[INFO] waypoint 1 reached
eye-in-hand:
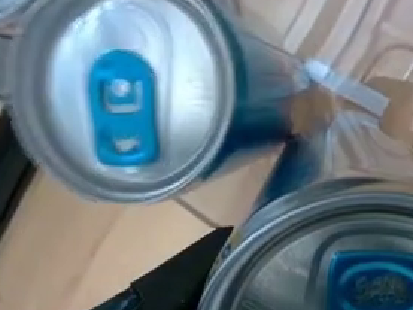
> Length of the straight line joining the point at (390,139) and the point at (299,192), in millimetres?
I get 163 millimetres.
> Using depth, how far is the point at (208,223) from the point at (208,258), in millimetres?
Somewhere around 168 millimetres.
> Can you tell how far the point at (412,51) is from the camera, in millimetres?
Close to 216 millimetres.
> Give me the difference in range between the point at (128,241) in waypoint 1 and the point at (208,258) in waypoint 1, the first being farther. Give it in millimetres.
It's 181 millimetres farther away.
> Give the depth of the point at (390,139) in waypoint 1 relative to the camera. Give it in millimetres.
216 millimetres or so.
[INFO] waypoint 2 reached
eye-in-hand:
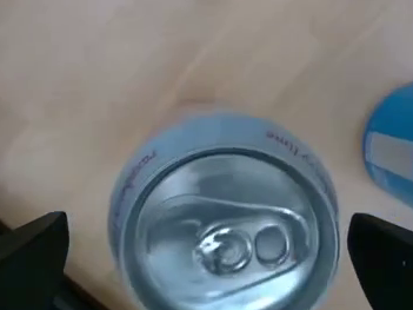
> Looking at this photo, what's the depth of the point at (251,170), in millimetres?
Its depth is about 99 millimetres.
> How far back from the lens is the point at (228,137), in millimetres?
The camera is 98 millimetres from the point at (228,137).
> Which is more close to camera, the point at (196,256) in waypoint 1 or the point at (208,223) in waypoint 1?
Closer: the point at (196,256) in waypoint 1
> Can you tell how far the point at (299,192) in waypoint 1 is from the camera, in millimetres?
Around 70 millimetres.
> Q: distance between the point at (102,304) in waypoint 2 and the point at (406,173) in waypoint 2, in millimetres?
Best guess: 183 millimetres.
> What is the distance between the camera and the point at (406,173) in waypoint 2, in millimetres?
About 176 millimetres.
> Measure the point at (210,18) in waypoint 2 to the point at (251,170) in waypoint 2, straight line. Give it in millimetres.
About 130 millimetres, straight-line.
